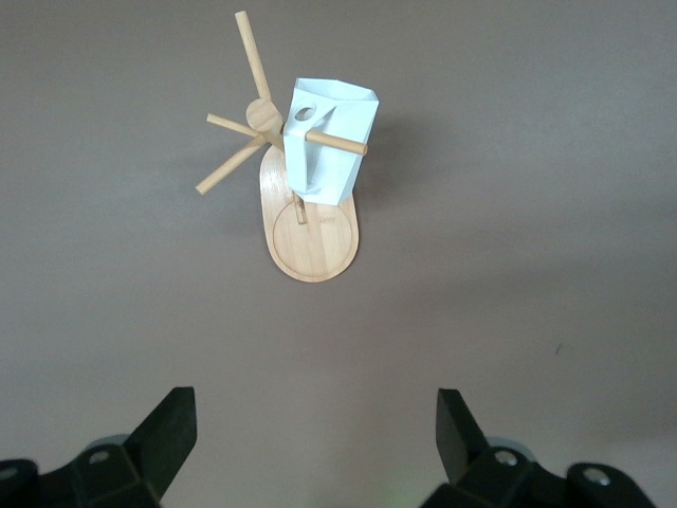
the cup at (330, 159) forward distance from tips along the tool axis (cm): 22.3
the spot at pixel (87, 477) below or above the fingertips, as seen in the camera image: below
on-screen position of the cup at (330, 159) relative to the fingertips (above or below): above
